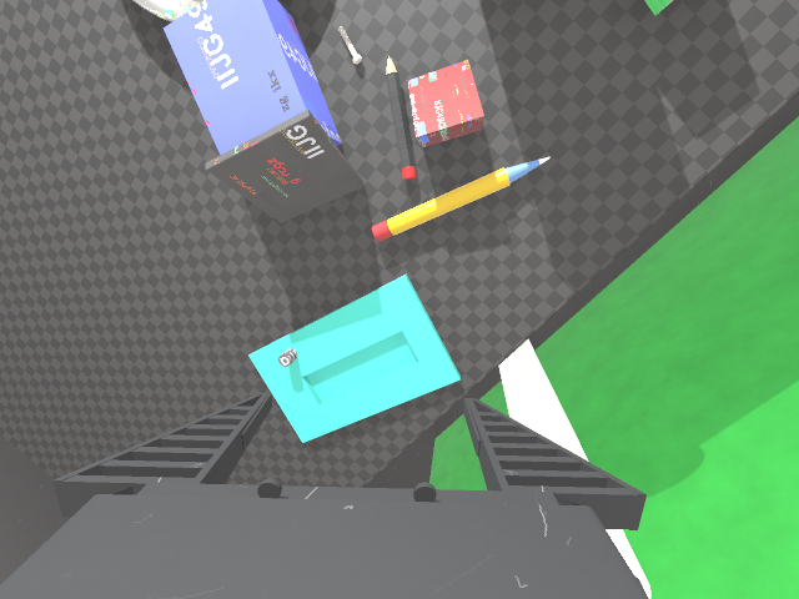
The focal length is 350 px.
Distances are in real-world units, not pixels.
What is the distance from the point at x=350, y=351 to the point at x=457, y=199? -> Around 16 cm
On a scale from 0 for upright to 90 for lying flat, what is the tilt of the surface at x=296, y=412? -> Around 90°
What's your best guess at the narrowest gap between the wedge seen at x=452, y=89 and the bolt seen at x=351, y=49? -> Around 4 cm
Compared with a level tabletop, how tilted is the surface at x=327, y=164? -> Around 60°
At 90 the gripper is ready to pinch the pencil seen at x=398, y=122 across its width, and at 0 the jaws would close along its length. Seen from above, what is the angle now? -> Around 78°
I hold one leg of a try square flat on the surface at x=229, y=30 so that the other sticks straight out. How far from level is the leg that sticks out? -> Around 90°
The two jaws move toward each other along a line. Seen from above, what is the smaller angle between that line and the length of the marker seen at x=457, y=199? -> Around 25°
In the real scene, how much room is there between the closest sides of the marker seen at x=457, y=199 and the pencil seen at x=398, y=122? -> Around 2 cm
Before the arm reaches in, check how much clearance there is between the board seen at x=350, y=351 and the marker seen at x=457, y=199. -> Around 3 cm
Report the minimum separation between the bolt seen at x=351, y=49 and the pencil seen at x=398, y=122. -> Around 2 cm
